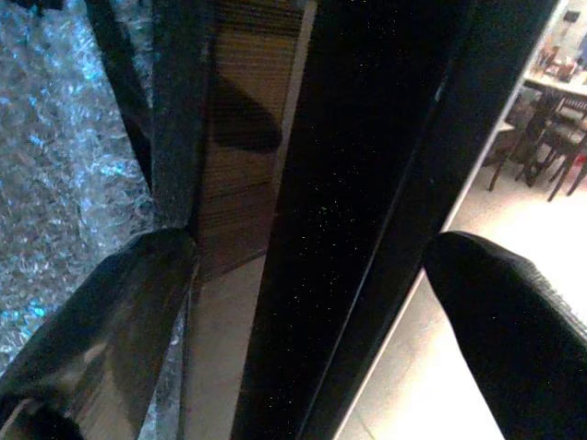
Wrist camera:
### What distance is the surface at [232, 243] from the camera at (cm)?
Close to 10.9 cm.

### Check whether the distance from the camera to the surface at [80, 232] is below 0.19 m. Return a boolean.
True

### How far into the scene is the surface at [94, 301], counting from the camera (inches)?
Roughly 2.4 in from the viewpoint.

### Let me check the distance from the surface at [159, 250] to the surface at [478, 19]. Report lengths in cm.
Around 8.9 cm, point to point.

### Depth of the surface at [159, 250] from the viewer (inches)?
That's 3.1 in.

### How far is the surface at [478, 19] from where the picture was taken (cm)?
Its depth is about 8.6 cm.

